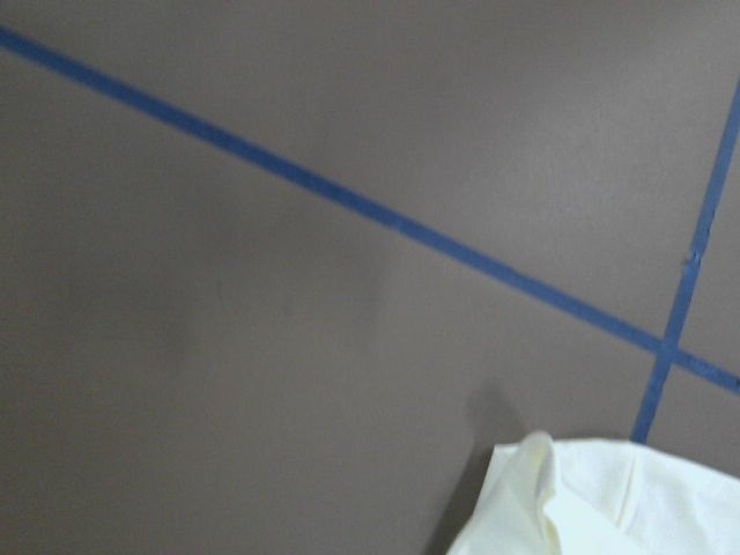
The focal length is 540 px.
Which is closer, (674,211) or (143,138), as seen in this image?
(143,138)

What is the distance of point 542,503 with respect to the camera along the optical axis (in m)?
0.266

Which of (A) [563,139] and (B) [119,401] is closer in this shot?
(B) [119,401]

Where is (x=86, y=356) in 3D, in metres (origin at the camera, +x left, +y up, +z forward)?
(0.128, -0.034, 0.242)

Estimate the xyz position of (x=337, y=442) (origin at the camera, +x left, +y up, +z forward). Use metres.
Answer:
(0.016, -0.076, 0.255)

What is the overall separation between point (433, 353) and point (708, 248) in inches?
7.05

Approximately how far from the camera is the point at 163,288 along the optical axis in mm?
252

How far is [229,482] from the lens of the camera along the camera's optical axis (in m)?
0.245

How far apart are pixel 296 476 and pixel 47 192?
17.6 centimetres

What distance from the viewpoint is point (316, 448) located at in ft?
0.830

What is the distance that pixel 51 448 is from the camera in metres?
0.234

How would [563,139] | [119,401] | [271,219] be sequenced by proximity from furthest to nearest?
[563,139] > [271,219] > [119,401]

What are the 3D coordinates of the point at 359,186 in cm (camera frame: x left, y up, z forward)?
(0.6, 4.8, 27.7)

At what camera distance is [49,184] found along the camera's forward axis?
25.1cm

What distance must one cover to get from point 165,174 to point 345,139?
0.091m

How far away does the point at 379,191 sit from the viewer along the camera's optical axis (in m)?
0.278

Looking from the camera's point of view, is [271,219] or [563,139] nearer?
[271,219]

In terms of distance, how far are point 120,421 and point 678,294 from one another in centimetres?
29.5

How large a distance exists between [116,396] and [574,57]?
0.304 meters

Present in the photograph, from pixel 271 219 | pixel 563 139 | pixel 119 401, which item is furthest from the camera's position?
pixel 563 139

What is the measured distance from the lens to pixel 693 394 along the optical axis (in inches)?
11.44

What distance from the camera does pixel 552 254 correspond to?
0.290 metres

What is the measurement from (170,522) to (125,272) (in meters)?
0.115
